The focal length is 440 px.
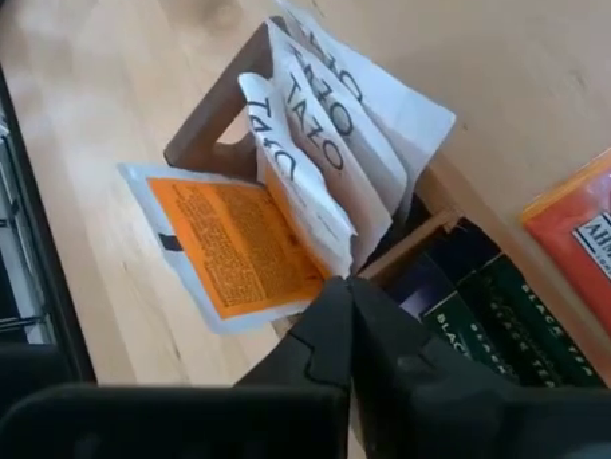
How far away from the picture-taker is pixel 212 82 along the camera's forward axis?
0.797 feet

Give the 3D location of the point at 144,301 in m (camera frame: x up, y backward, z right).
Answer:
(-0.046, -0.277, -0.103)

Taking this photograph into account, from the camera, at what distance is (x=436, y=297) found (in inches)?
4.78

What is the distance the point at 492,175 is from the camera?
16.2 cm

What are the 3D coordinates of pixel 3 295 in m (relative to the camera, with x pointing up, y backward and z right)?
(-0.315, -2.043, -1.436)

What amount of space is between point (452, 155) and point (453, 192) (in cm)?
1.5

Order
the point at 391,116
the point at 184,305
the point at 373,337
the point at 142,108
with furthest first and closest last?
the point at 142,108
the point at 184,305
the point at 391,116
the point at 373,337

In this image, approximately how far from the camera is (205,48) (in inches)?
9.68

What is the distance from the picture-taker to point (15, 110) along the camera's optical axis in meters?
0.376

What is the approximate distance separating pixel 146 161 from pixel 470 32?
20.1 cm

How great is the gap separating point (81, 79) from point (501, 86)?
0.955 feet

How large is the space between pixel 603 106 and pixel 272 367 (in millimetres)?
144

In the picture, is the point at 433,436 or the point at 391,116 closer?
the point at 433,436

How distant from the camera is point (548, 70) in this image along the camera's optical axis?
5.97 inches

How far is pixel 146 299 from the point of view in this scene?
0.275 m

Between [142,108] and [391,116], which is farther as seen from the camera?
[142,108]

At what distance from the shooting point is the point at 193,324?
0.251 meters

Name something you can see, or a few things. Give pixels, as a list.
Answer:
- white packet [233,246]
